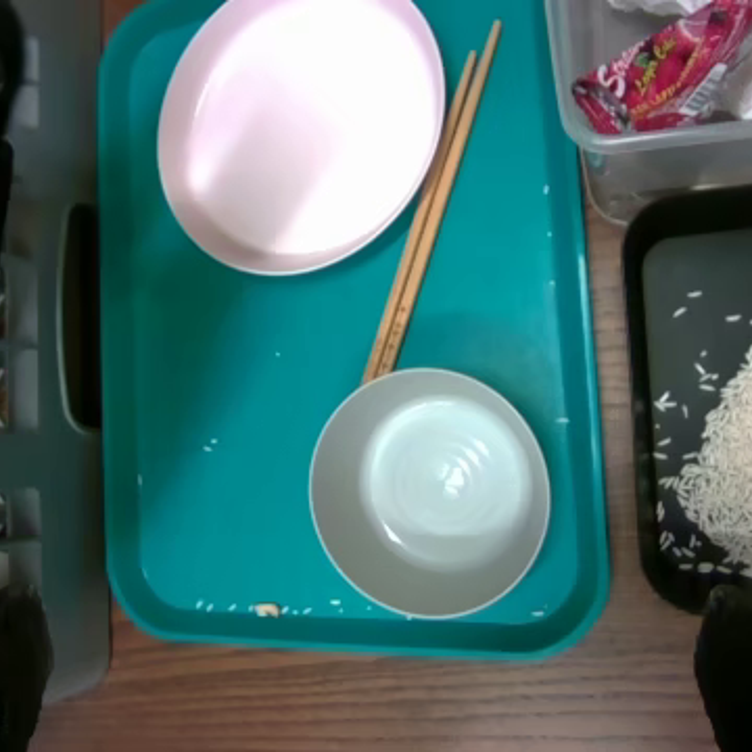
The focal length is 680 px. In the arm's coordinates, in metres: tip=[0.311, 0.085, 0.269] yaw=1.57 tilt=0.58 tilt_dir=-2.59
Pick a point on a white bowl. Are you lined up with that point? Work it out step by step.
White bowl: pixel (429, 471)
Spot straight below the gripper: (538, 474)
Gap right in the picture: about -0.060 m
Gap up in the picture: about -0.002 m
Picture right, in the arm's axes = (cos(yaw), sin(yaw)) = (cos(1.57), sin(1.57)) = (0.001, 1.000)
Picture up, in the arm's axes = (-sin(yaw), cos(yaw)) = (-1.000, 0.001)
Move = gap right * picture right + gap up * picture up = -0.060 * (0.001, 1.000) + (-0.002) * (-1.000, 0.001) = (0.002, -0.060) m
Goal = tip + move = (0.311, 0.085) + (0.002, -0.060) = (0.313, 0.025) m
Distance to move = sqrt(0.002^2 + (-0.060)^2) = 0.060 m
Lined up (within 0.02 m)? 0.060 >= 0.02, so no
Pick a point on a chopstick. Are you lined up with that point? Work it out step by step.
Chopstick: pixel (429, 216)
Spot straight below the gripper: (538, 474)
Gap right in the picture: about -0.061 m
Gap up in the picture: about 0.140 m
Picture right, in the arm's axes = (cos(yaw), sin(yaw)) = (cos(1.57), sin(1.57)) = (0.001, 1.000)
Picture up, in the arm's axes = (-sin(yaw), cos(yaw)) = (-1.000, 0.001)
Move = gap right * picture right + gap up * picture up = -0.061 * (0.001, 1.000) + 0.140 * (-1.000, 0.001) = (-0.140, -0.061) m
Goal = tip + move = (0.311, 0.085) + (-0.140, -0.061) = (0.171, 0.024) m
Distance to move = sqrt((-0.140)^2 + (-0.061)^2) = 0.153 m
Lined up (within 0.02 m)? 0.153 >= 0.02, so no
